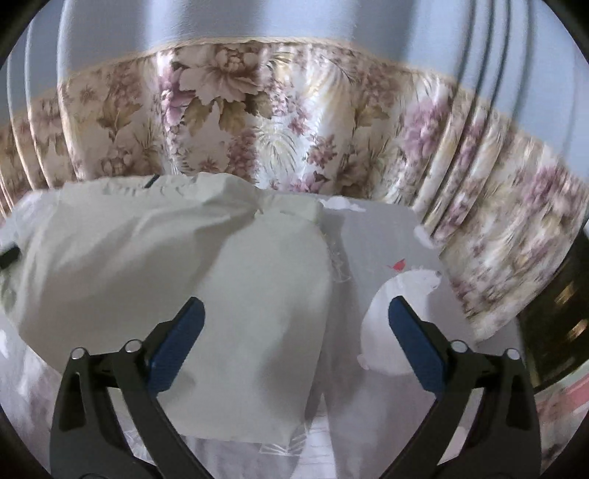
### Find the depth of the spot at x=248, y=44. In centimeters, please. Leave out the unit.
28.4

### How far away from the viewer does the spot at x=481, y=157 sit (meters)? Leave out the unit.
0.331

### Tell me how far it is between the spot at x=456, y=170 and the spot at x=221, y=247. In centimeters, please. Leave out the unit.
44.6

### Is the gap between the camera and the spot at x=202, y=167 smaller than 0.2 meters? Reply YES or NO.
NO

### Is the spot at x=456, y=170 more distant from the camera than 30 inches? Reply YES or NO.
NO

